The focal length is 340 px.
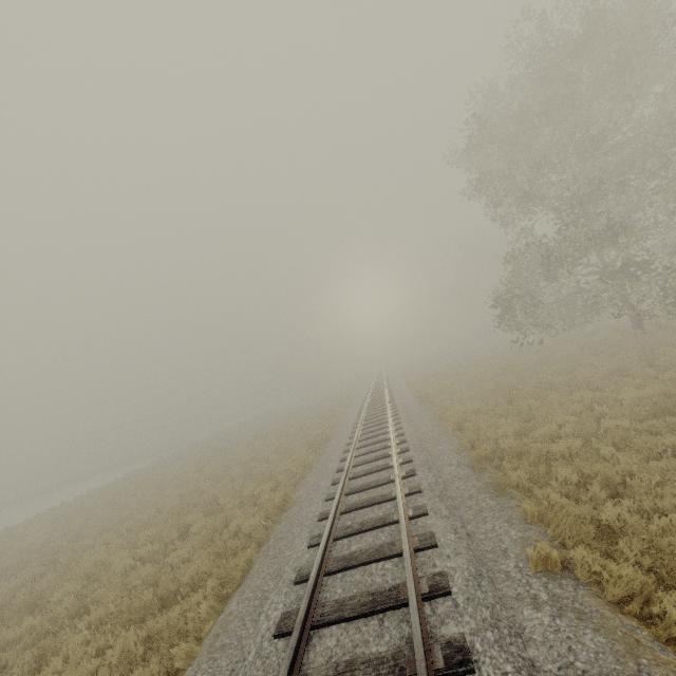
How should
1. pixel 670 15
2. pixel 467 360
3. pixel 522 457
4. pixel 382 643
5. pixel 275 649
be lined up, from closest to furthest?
pixel 382 643
pixel 275 649
pixel 522 457
pixel 670 15
pixel 467 360

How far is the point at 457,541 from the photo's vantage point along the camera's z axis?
216 inches

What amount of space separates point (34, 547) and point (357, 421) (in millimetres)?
16285

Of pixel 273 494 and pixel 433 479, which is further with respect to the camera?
pixel 273 494

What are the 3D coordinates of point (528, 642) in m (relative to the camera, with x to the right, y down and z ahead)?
(2.02, 3.22, 3.58)

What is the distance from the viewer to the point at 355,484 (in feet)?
31.0

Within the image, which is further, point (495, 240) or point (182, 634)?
point (495, 240)

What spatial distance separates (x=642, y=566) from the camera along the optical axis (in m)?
4.28

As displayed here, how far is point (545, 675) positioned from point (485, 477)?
15.6 ft

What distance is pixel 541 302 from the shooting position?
19.3 metres

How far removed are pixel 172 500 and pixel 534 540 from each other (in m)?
15.0

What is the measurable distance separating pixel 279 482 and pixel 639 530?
11.8 meters

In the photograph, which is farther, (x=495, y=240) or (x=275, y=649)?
(x=495, y=240)

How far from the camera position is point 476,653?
348 cm

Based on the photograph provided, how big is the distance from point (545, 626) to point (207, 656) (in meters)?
4.62

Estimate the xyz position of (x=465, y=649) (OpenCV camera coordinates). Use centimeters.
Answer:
(132, 323, 351)

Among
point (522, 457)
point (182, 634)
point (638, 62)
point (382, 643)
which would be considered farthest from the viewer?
point (638, 62)

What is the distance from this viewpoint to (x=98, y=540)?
1302cm

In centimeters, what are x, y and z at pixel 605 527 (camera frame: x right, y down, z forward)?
(421, 298, 532)

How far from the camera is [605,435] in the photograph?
8531 mm

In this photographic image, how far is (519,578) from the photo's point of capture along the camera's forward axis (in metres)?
4.46

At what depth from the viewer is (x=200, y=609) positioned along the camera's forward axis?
6520 millimetres
